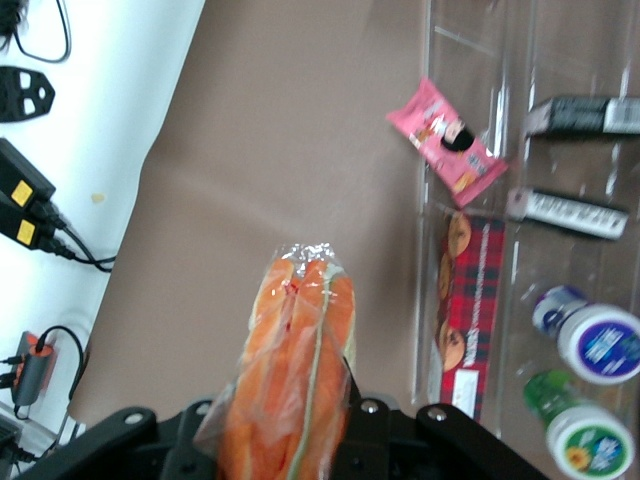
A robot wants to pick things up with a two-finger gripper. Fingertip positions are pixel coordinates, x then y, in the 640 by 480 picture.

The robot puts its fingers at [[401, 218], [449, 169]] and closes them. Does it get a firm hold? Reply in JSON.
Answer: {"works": false, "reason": "finger_hits_object"}

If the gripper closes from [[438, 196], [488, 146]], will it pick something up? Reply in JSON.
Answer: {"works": true}

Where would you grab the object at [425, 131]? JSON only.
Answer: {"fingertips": [[416, 169], [469, 120]]}

